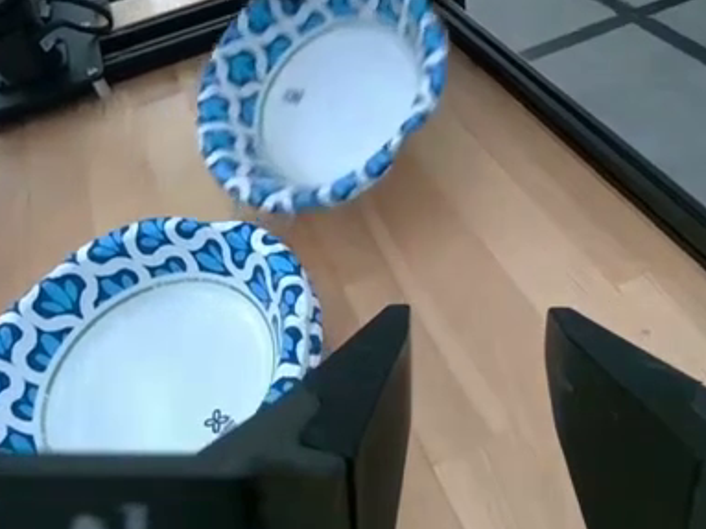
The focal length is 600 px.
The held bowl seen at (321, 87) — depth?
Close to 42.5 centimeters.
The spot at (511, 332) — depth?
Close to 33.3 centimeters.
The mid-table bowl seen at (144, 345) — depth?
Close to 36.3 centimeters.
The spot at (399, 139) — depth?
Close to 34.5 centimeters.
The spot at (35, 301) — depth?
Close to 35.4 centimeters.
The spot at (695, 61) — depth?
Close to 185.3 centimeters.
